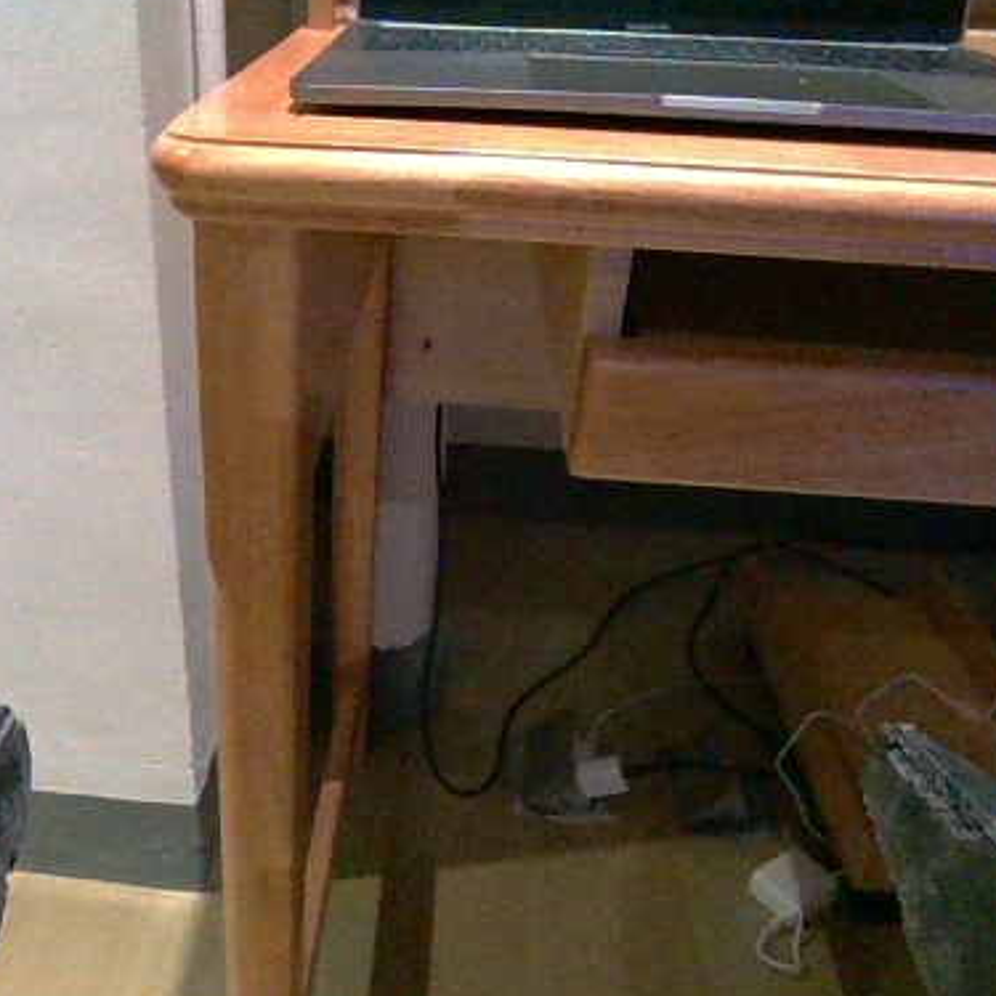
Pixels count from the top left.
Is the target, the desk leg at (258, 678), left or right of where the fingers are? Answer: left
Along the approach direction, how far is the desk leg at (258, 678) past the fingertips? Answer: 28.1 cm
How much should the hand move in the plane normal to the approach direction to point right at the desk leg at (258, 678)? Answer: left by 4.8 cm, down by 20.9 cm
